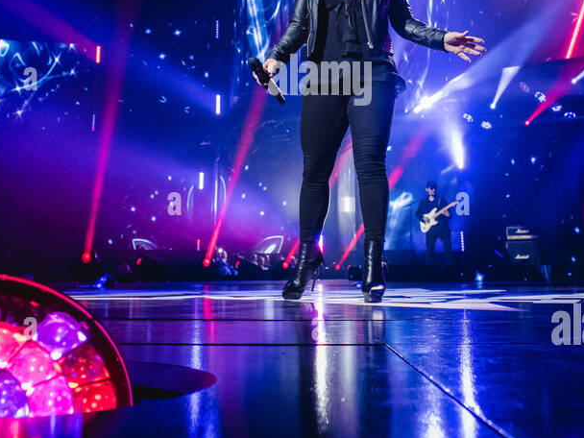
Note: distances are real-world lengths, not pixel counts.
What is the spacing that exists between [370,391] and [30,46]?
32.2 feet

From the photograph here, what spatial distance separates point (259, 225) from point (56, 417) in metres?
9.85

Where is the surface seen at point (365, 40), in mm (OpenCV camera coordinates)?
(327, -790, 3134)

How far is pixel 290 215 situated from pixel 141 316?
8.27 m

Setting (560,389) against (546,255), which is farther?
(546,255)

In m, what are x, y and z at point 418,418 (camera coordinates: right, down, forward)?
(0.15, 0.23, 0.87)

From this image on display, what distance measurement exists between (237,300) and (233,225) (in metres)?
6.82

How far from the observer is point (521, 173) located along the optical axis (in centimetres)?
1218

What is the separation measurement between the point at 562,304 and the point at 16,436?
279 centimetres

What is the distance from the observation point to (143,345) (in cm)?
172

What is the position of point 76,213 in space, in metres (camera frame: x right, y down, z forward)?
(-2.93, -0.10, 10.07)

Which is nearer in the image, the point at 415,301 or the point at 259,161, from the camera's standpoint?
the point at 415,301

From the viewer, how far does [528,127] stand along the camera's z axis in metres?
11.6

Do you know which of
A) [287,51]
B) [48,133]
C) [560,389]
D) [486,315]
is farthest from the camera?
[48,133]

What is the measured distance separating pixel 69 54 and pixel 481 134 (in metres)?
6.39

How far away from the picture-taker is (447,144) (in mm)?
11301

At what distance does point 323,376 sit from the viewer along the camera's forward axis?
1.23m

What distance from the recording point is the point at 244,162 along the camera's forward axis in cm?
1066

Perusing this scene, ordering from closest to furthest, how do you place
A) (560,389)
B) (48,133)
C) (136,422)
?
(136,422), (560,389), (48,133)

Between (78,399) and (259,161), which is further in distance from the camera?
(259,161)

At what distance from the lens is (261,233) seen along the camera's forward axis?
10.8 meters

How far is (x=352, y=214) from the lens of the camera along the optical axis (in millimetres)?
10836

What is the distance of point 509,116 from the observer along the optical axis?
11198 millimetres
